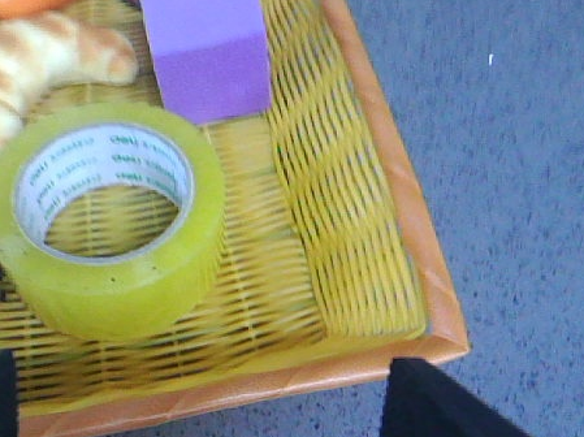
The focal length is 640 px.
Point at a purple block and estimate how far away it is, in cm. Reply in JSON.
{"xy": [207, 42], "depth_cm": 32.0}
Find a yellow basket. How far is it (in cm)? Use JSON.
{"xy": [363, 207], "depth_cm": 29.1}
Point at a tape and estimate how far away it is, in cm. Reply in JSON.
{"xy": [106, 216], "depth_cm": 33.5}
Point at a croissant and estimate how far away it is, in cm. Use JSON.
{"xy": [31, 63], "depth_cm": 35.3}
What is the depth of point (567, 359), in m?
0.307
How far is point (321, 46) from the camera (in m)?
0.339
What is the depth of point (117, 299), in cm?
26.4
